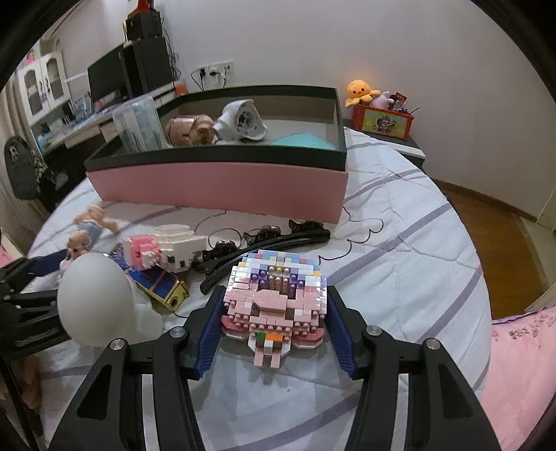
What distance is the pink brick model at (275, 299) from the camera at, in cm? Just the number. 9.2
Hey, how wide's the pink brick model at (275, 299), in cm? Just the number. 4.7
